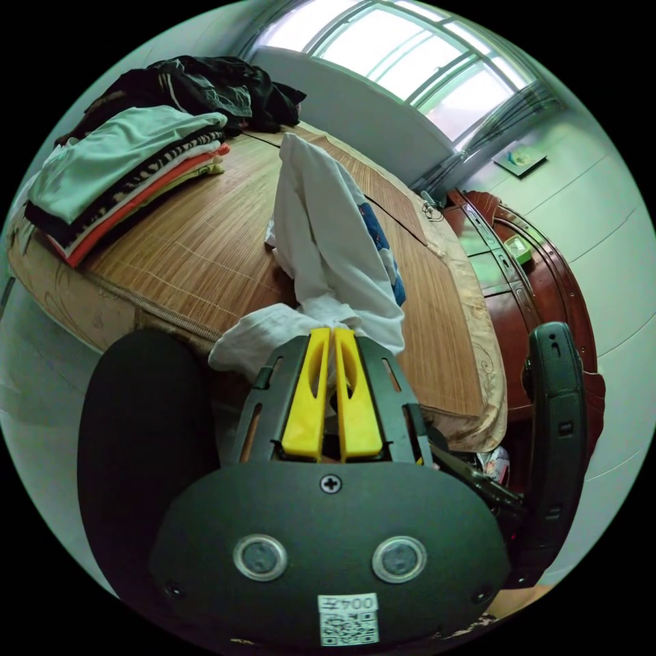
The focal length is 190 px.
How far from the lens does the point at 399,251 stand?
955mm

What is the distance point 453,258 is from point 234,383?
1.982 m

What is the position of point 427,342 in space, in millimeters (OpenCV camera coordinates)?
(398, 39, 751)

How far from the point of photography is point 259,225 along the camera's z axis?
527 millimetres

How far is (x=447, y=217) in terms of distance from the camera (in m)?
2.134

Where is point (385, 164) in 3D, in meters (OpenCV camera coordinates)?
(0.915, -2.954, 2.504)

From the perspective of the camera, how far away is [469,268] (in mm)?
1500

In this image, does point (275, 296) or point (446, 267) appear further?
point (446, 267)

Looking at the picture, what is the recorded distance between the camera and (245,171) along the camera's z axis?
595 millimetres

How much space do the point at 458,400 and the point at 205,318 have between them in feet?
3.199

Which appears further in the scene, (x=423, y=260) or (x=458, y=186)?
(x=458, y=186)

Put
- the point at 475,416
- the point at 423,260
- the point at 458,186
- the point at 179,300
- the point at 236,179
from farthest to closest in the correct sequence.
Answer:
1. the point at 458,186
2. the point at 423,260
3. the point at 475,416
4. the point at 236,179
5. the point at 179,300

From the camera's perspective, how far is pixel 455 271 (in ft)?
4.769

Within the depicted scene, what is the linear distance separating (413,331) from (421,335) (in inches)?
2.04

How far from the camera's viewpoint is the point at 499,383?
0.937 meters

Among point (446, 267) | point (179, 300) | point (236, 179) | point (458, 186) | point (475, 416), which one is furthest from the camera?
point (458, 186)

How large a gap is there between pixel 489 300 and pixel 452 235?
0.995m

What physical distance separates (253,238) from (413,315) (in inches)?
26.15

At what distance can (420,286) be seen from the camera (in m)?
0.925

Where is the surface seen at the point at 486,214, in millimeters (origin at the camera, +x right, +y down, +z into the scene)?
(2179, -1681, 1876)

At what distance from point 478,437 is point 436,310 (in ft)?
2.515

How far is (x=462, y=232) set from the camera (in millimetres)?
1858

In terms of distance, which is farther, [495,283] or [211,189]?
[495,283]
